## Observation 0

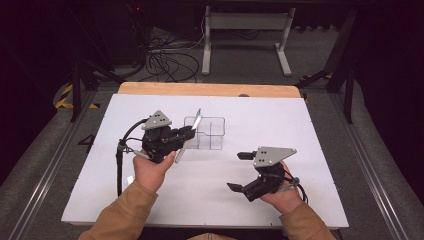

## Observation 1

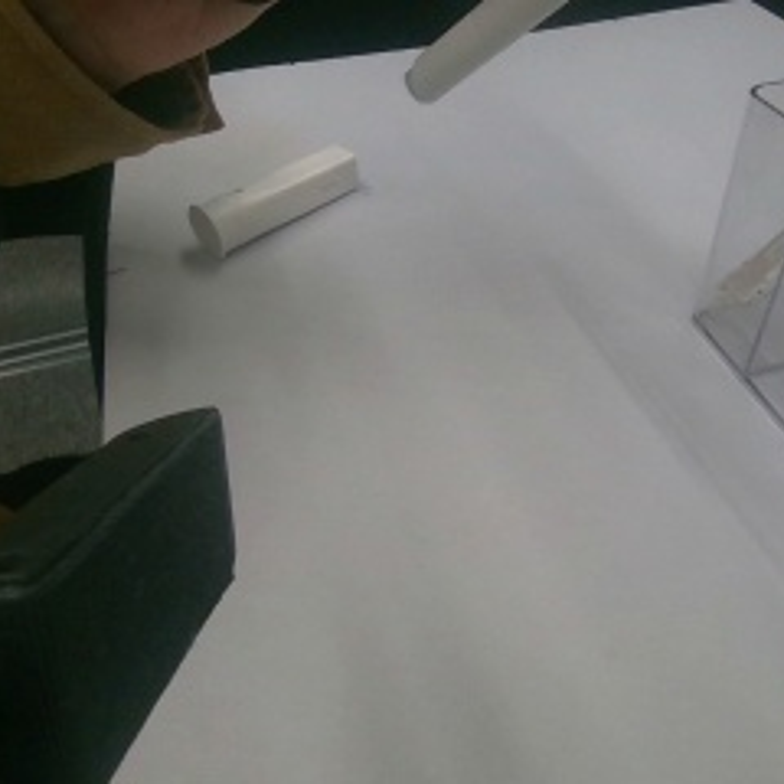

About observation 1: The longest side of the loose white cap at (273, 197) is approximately 8.9 cm.
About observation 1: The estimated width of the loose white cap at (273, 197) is 2.7 cm.
